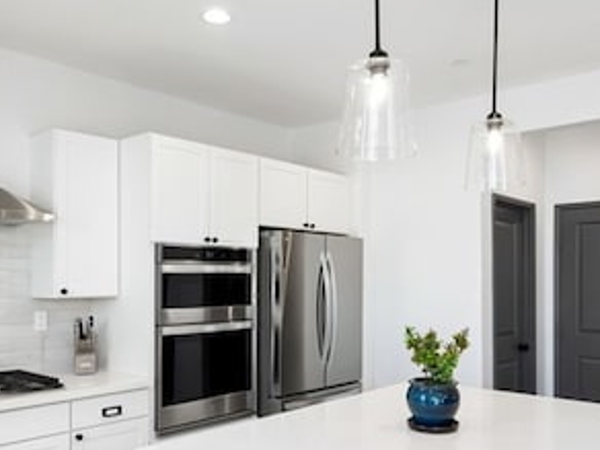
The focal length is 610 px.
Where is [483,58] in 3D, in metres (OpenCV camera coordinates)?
(1.04, -0.93, 3.57)

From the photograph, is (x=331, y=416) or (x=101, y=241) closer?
(x=331, y=416)

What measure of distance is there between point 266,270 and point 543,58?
2051mm

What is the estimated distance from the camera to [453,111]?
4372mm

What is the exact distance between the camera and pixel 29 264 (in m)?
3.40

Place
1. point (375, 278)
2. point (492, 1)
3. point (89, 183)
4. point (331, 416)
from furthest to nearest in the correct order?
1. point (375, 278)
2. point (89, 183)
3. point (492, 1)
4. point (331, 416)

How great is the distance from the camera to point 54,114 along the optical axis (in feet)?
11.9

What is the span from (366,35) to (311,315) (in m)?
1.81

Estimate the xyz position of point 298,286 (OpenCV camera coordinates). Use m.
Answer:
(0.00, 0.42, 4.03)

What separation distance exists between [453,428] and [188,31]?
228 centimetres

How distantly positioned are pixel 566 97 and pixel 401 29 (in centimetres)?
137

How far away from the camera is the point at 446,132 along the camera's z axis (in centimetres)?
437

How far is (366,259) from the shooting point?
468 cm

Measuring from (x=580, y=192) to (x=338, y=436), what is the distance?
12.2ft

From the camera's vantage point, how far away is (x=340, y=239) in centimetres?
438

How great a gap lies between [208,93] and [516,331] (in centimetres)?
292

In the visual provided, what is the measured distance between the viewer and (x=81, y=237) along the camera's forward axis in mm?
3347

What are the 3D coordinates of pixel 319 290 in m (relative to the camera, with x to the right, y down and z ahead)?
(0.14, 0.46, 4.16)

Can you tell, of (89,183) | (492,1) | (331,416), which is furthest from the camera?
(89,183)

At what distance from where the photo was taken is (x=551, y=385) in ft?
16.3

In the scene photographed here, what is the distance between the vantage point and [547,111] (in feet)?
13.0

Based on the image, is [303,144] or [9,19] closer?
[9,19]
